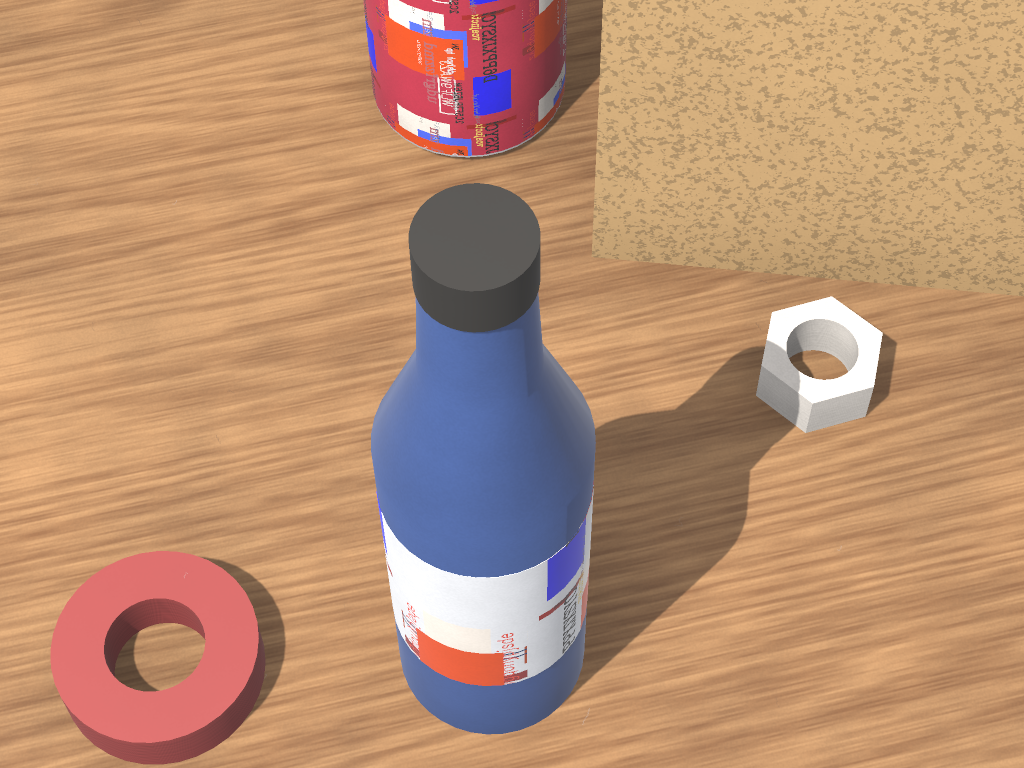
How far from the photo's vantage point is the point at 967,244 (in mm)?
698

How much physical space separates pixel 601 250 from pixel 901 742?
0.208 meters

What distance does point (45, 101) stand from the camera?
771 millimetres

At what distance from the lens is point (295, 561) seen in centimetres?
66.9

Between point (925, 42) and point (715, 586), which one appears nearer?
point (925, 42)

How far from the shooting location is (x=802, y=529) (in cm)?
67.3

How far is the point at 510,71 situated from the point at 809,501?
0.185 metres

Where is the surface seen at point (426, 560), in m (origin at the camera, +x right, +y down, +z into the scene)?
(-0.023, 0.047, 0.539)

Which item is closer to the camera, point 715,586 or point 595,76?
point 715,586

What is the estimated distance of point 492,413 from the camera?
49.2 cm

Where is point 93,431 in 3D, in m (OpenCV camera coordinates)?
(-0.145, 0.016, 0.695)

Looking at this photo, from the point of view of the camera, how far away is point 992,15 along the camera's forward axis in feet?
1.965

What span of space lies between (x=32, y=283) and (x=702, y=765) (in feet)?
0.977

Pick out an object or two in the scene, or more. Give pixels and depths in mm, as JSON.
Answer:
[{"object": "nut", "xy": [832, 338], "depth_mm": 700}]

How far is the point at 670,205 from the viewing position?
0.699 m

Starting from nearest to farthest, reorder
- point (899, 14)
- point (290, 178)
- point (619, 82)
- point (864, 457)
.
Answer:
point (899, 14) → point (619, 82) → point (864, 457) → point (290, 178)

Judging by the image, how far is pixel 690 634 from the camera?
65.4 cm

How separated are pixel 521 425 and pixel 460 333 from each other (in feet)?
0.142
